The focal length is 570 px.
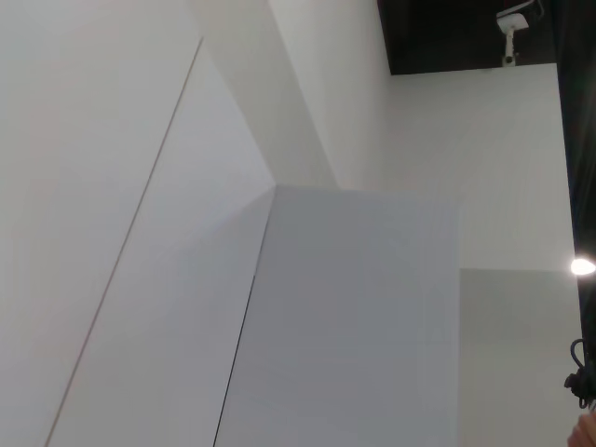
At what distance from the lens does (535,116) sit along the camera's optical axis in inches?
100.07

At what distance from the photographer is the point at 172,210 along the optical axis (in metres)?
0.84

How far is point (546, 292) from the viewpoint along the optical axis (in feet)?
6.82

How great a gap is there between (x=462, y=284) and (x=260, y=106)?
3.909 ft

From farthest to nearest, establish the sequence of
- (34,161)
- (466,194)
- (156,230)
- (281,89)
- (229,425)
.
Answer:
(466,194), (281,89), (229,425), (156,230), (34,161)

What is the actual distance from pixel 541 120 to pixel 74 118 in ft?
7.66

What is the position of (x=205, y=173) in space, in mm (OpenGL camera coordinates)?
(-142, 87, -935)

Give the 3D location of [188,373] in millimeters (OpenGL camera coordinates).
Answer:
(-161, -231, -890)

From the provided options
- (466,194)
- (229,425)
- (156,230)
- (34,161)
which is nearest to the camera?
(34,161)

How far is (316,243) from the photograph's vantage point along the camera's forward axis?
117.3 cm

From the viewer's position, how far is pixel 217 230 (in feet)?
3.21

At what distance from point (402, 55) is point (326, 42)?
1.04 m

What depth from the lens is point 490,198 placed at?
93.17 inches

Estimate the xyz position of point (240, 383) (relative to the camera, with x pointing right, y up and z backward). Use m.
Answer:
(-0.092, -0.285, -1.030)

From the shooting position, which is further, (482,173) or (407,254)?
(482,173)

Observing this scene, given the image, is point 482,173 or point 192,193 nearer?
point 192,193

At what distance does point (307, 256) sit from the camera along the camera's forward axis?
1.16 metres

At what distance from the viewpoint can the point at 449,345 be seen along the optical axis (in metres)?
1.02

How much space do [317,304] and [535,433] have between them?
1154mm

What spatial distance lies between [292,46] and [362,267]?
2.601 ft

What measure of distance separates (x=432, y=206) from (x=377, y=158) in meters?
1.39

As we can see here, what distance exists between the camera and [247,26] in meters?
1.37

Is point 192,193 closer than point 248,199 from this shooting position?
Yes
